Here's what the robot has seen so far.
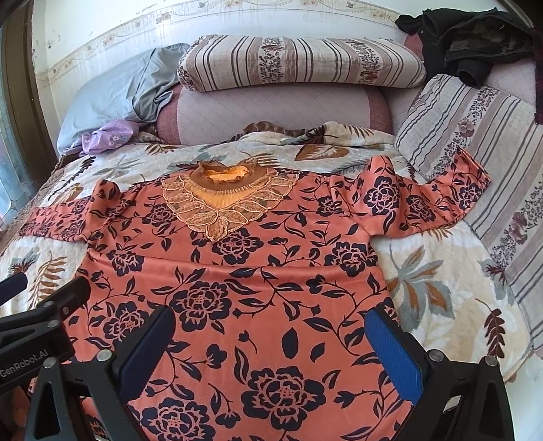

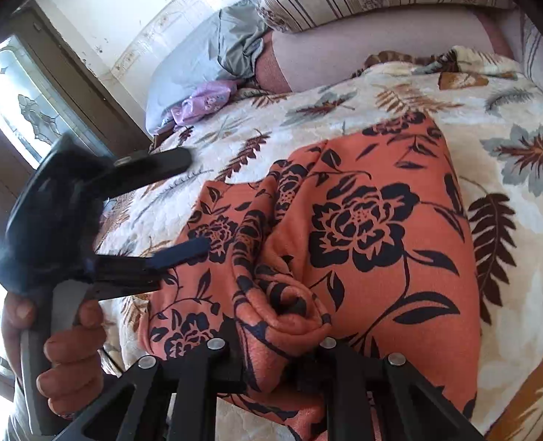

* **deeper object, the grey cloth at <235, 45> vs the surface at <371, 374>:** the grey cloth at <235, 45>
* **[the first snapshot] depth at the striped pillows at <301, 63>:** 50.7 centimetres
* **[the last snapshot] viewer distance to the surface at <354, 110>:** 34.5 centimetres
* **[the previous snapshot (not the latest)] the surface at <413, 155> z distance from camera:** 53.4 centimetres
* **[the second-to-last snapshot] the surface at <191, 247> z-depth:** 32.4 centimetres
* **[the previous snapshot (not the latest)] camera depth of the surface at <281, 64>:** 51.3 centimetres
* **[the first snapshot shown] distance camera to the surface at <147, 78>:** 62.3 centimetres
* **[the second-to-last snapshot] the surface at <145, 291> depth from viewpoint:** 25.7 centimetres
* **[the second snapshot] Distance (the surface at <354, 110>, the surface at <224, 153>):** 26.0 centimetres
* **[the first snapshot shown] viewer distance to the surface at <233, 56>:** 48.7 centimetres
